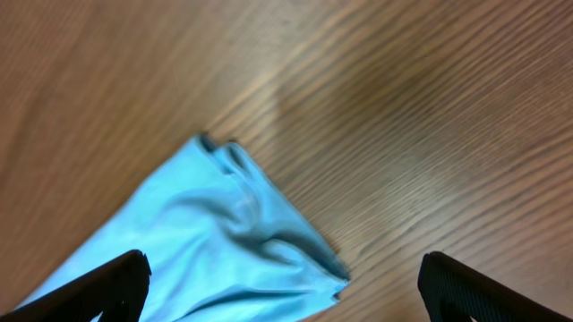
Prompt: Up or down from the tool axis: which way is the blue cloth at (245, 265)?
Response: Down

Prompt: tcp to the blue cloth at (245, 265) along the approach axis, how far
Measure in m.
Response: 0.123 m

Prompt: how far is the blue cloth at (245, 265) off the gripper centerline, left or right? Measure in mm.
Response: Left 35 mm

